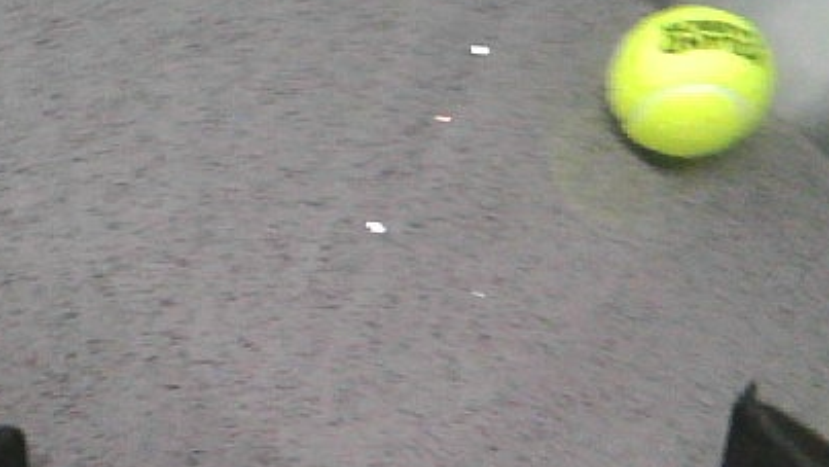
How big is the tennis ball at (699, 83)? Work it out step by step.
Actual size ≈ 6.8 cm
Opposite edges: (612, 62), (769, 101)
Size in the image = √((769 − 612)² + (101 − 62)²) = 162 px
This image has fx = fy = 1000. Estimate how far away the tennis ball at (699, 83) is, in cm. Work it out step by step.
Distance = focal length × actual size ÷ size in the image = 1000 × 6.8 ÷ 162 = 42.0 cm
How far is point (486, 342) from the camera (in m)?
0.398
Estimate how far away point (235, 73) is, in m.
0.442
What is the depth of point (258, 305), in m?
0.382
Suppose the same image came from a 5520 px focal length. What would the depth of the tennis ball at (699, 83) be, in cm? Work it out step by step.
Distance = focal length × actual size ÷ size in the image = 5520 × 6.8 ÷ 162 = 231.7 cm
